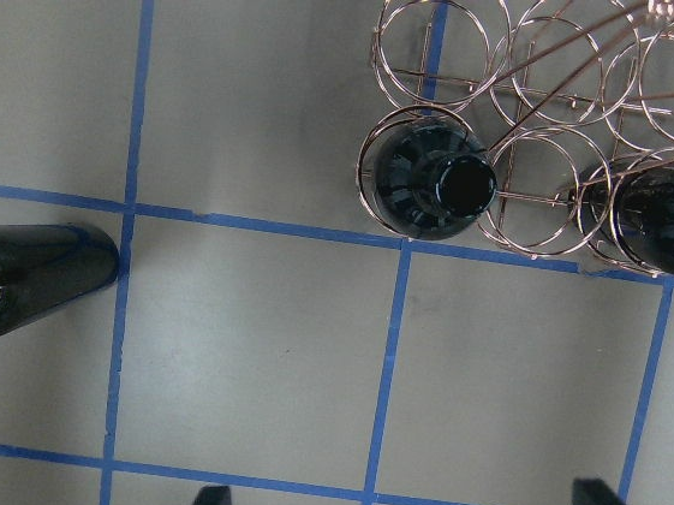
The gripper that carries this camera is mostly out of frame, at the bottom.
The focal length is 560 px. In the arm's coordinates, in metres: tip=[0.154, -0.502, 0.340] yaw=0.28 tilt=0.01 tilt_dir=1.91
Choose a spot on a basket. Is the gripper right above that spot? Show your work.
Basket: pixel (535, 73)
Going straight down, the gripper lands at: (372, 320)
Offset right in the picture: about 0.143 m
Offset up in the picture: about 0.210 m
Picture right, in the arm's axes = (cos(yaw), sin(yaw)) = (cos(0.28), sin(0.28)) = (0.961, 0.276)
Picture up, in the arm's axes = (-sin(yaw), cos(yaw)) = (-0.276, 0.961)
Move = offset right * picture right + offset up * picture up = 0.143 * (0.961, 0.276) + 0.210 * (-0.276, 0.961) = (0.079, 0.241) m
Target = tip + move = (0.154, -0.502) + (0.079, 0.241) = (0.233, -0.261) m
Length of the move = sqrt(0.079^2 + 0.241^2) = 0.254 m
Lined up (within 0.02 m)? 0.254 >= 0.02, so no
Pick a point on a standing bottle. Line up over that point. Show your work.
Standing bottle: pixel (31, 283)
Going straight down, the gripper lands at: (372, 320)
Offset right in the picture: about -0.219 m
Offset up in the picture: about 0.049 m
Picture right, in the arm's axes = (cos(yaw), sin(yaw)) = (cos(0.28), sin(0.28)) = (0.961, 0.276)
Picture up, in the arm's axes = (-sin(yaw), cos(yaw)) = (-0.276, 0.961)
Move = offset right * picture right + offset up * picture up = -0.219 * (0.961, 0.276) + 0.049 * (-0.276, 0.961) = (-0.224, -0.013) m
Target = tip + move = (0.154, -0.502) + (-0.224, -0.013) = (-0.070, -0.515) m
Length of the move = sqrt((-0.224)^2 + (-0.013)^2) = 0.224 m
Lined up already (within 0.02 m)? 0.224 >= 0.02, so no
